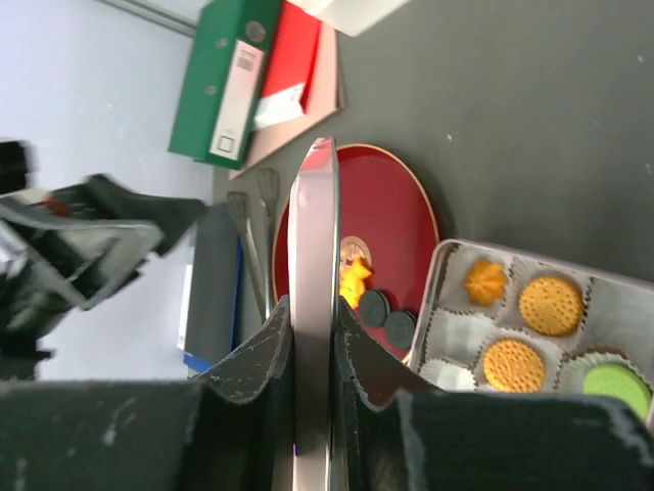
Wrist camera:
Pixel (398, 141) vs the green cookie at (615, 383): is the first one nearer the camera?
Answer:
No.
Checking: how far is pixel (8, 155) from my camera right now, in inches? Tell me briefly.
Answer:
In this image, the depth of pixel (8, 155) is roughly 12.7 inches.
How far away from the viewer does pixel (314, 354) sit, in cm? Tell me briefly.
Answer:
Looking through the camera, pixel (314, 354) is about 10.4 centimeters away.
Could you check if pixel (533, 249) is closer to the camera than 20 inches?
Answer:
Yes.
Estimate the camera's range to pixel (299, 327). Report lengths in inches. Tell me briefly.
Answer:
Pixel (299, 327) has a depth from the camera of 4.1 inches.
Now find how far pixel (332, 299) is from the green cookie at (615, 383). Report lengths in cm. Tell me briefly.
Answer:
Taking depth into account, the green cookie at (615, 383) and pixel (332, 299) are 28.5 centimeters apart.
